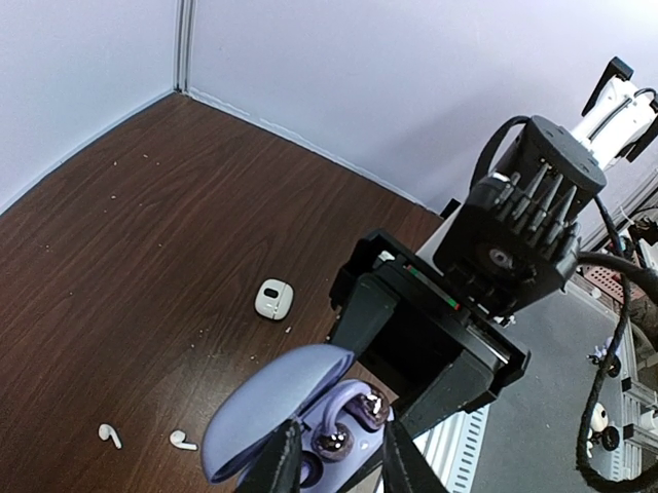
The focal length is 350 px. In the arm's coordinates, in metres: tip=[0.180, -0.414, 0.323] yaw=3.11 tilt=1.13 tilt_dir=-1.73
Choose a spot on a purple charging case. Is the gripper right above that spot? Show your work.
Purple charging case: at (300, 375)
Spot straight below the gripper: (333, 441)
Offset right in the image ≈ -0.014 m
Offset up in the image ≈ 0.018 m
Image right, in the arm's axes = (cos(yaw), sin(yaw)) = (cos(3.11), sin(3.11)) = (-1.000, 0.032)
Image up, in the arm's axes = (-sin(yaw), cos(yaw)) = (-0.032, -1.000)
Move = offset right × image right + offset up × image up = -0.014 × (-1.000, 0.032) + 0.018 × (-0.032, -1.000) = (0.013, -0.018) m
Target = tip + move = (0.180, -0.414) + (0.013, -0.018) = (0.193, -0.432) m
Distance to move = √(0.013² + (-0.018)²) = 0.022 m
Lined up (within 0.02 m)? 0.022 ≥ 0.02, so no
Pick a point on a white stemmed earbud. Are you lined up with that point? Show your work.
White stemmed earbud: at (177, 437)
Spot straight below the gripper: (333, 441)
Offset right in the image ≈ -0.104 m
Offset up in the image ≈ 0.030 m
Image right, in the arm's axes = (cos(yaw), sin(yaw)) = (cos(3.11), sin(3.11)) = (-1.000, 0.032)
Image up, in the arm's axes = (-sin(yaw), cos(yaw)) = (-0.032, -1.000)
Move = offset right × image right + offset up × image up = -0.104 × (-1.000, 0.032) + 0.030 × (-0.032, -1.000) = (0.103, -0.033) m
Target = tip + move = (0.180, -0.414) + (0.103, -0.033) = (0.283, -0.447) m
Distance to move = √(0.103² + (-0.033)²) = 0.108 m
Lined up (within 0.02 m)? 0.108 ≥ 0.02, so no
